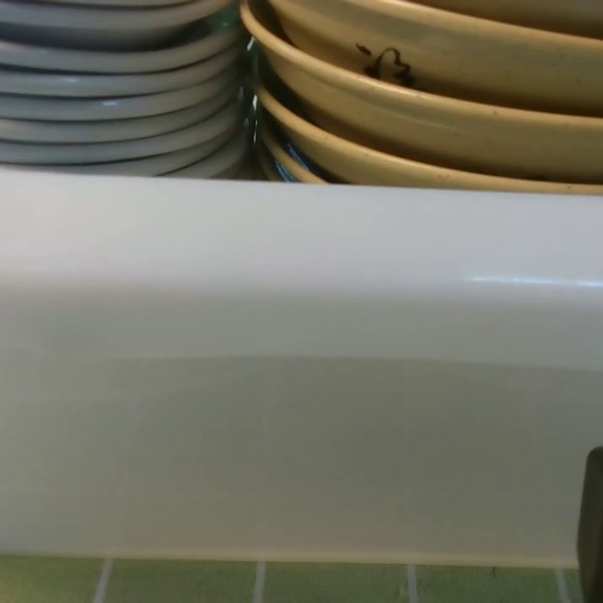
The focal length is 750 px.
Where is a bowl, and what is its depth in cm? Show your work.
Position in the image: (447, 53)
Edges: (576, 114), (586, 36)
Span in the image = √((586 − 576)² + (114 − 36)²) = 79 px
Real span ≈ 1.9 cm
Depth = focal length × real span ÷ span in the image = 750 × 1.9 ÷ 79 = 18.0 cm
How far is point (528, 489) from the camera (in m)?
0.190
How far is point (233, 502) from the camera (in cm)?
19.4
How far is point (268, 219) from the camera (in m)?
0.137
